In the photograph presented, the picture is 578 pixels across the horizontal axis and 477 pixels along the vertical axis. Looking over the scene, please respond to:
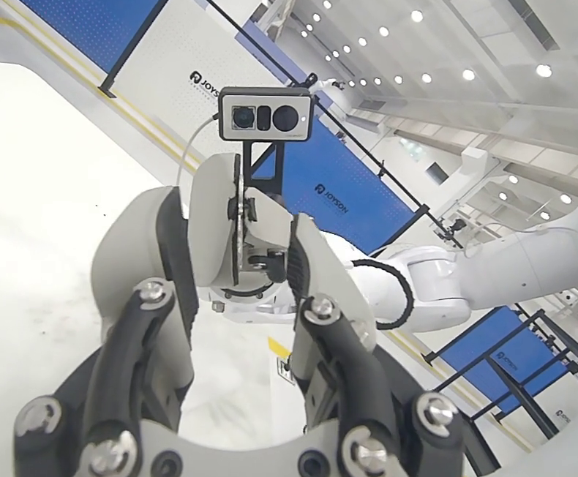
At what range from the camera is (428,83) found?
6.692 metres

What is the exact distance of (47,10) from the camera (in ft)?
8.468

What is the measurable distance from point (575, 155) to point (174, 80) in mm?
6613

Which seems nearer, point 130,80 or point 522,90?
point 130,80

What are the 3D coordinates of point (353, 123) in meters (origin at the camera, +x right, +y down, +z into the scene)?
(1.306, -2.358, 7.228)

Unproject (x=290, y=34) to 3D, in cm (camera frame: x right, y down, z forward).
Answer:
(4.8, -402.5, 672.0)

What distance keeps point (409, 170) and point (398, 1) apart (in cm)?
294.7

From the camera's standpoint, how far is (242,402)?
0.395 m

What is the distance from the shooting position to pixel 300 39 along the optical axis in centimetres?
677.0

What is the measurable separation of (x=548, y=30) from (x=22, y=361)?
7.105 m

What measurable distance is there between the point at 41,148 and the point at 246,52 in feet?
9.594

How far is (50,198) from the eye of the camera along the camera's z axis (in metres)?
0.368

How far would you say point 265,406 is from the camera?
42.7cm

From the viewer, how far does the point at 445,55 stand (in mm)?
6217

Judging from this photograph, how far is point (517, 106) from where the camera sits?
650.1 cm

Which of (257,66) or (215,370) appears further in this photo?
(257,66)

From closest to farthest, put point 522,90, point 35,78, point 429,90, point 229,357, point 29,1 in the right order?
point 229,357 < point 35,78 < point 29,1 < point 522,90 < point 429,90

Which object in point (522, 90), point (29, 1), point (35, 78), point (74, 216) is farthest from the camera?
point (522, 90)

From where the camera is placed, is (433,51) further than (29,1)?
Yes

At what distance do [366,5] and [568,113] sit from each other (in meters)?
3.861

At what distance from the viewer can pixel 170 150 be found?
3.173 m

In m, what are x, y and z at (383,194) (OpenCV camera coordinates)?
(0.969, -0.457, 3.697)

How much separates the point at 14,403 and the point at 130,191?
384mm
